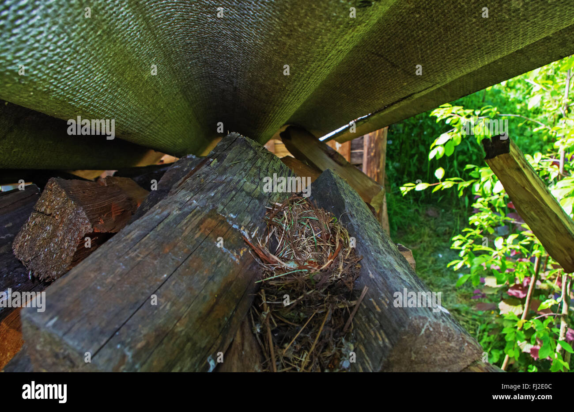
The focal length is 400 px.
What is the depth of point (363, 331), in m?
0.47
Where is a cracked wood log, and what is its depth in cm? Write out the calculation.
Pixel: (164, 276)
Edges: (37, 370), (283, 165)
Size in the image = √((283 − 37)² + (370 − 165)²) = 320 px
Physical size ≈ 33.5 cm
Depth = focal length × physical size ÷ size in the image = 400 × 33.5 ÷ 320 = 41.9 cm
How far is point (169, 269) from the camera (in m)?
0.43
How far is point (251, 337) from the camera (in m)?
0.47
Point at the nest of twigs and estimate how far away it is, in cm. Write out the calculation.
Pixel: (303, 289)
Edges: (300, 196), (307, 371)
Size in the image = √((307 − 300)² + (371 − 196)²) = 175 px
Physical size ≈ 21.5 cm
Depth = focal length × physical size ÷ size in the image = 400 × 21.5 ÷ 175 = 49.1 cm
